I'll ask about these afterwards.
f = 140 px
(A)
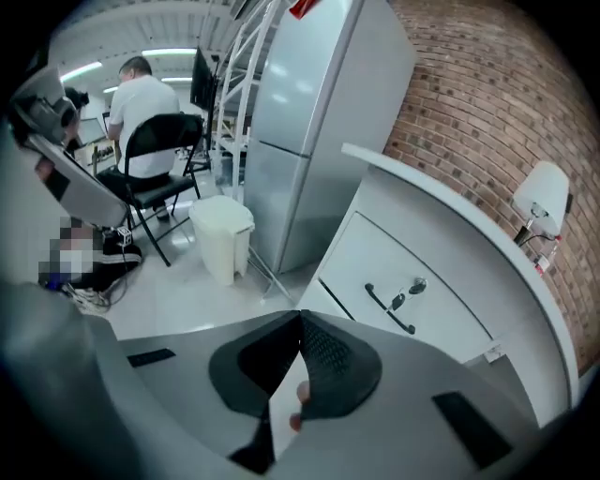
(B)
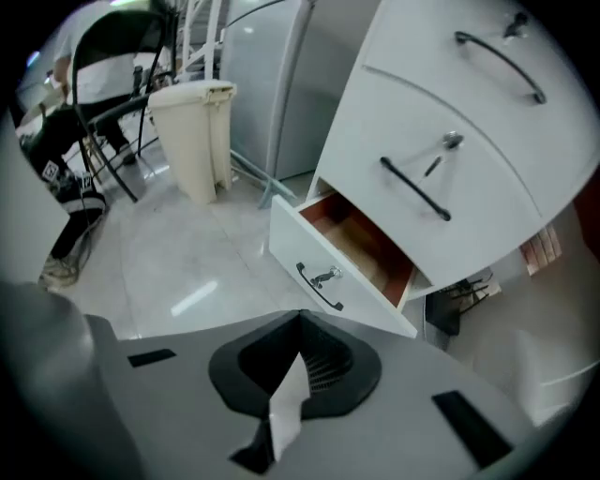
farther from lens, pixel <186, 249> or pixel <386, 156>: pixel <186, 249>
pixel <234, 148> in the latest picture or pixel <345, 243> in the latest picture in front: pixel <345, 243> in the latest picture
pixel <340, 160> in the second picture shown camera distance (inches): 8
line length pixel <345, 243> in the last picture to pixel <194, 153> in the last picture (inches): 21
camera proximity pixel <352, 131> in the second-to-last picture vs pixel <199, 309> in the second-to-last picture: pixel <352, 131> in the second-to-last picture
